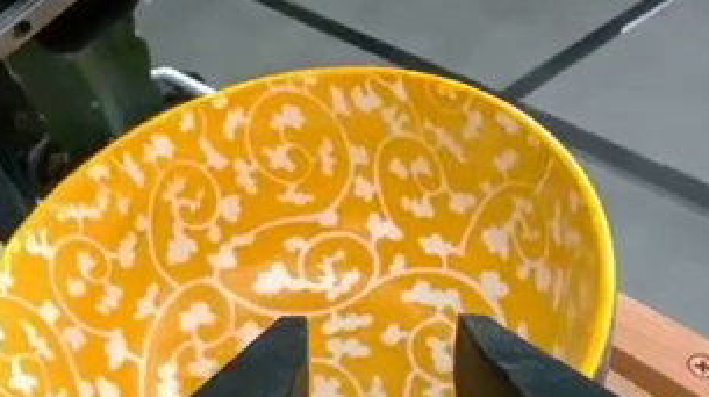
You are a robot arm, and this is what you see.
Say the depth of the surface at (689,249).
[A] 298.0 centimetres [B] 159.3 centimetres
B
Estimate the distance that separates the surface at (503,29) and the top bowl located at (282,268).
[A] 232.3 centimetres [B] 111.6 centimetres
A
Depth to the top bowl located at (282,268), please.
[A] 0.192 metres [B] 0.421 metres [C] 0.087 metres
A
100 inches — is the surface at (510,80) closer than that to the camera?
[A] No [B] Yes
B
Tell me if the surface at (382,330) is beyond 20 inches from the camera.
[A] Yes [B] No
B
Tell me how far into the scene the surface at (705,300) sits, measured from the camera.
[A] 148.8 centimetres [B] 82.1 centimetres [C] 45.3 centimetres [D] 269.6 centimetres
A
